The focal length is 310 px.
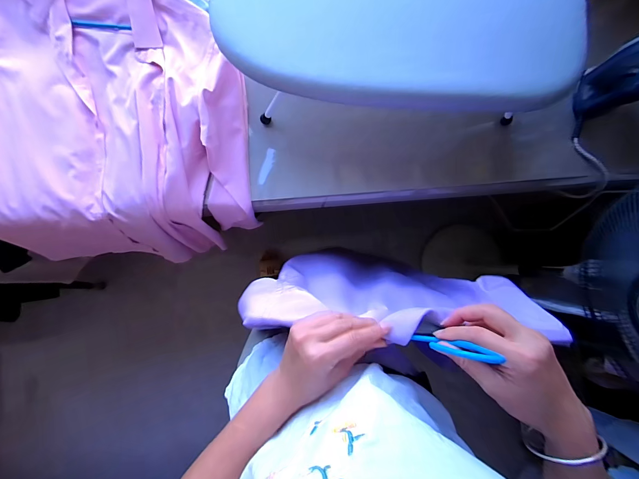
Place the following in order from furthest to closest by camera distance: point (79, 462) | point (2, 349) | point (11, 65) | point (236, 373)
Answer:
point (2, 349) → point (79, 462) → point (11, 65) → point (236, 373)

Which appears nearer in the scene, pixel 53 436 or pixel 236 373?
pixel 236 373

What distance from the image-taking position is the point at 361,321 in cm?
32.4

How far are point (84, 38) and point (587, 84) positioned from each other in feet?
3.283

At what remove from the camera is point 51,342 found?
173.0 centimetres

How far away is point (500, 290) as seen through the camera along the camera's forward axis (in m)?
0.556

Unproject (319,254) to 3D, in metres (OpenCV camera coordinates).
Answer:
(-0.001, 0.040, 0.804)

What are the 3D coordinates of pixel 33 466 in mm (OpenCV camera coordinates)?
(-1222, 973, 1310)

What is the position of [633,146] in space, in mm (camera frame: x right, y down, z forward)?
(782, -231, 762)

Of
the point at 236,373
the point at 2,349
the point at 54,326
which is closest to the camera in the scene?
the point at 236,373

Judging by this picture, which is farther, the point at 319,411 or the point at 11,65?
the point at 11,65

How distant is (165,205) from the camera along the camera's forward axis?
58.6 centimetres

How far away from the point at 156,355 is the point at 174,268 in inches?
15.32

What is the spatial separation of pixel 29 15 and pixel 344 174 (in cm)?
66.7

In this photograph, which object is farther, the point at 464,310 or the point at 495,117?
the point at 495,117

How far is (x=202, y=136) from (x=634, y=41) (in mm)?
799

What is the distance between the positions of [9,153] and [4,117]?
0.068 meters

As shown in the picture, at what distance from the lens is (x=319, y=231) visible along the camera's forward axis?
1.472 meters

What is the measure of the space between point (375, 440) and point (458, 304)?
1.402 feet

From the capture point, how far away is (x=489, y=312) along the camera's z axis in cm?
29.1

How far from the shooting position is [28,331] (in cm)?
161.4

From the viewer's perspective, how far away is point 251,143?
0.618 meters

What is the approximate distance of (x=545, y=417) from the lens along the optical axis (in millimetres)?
267
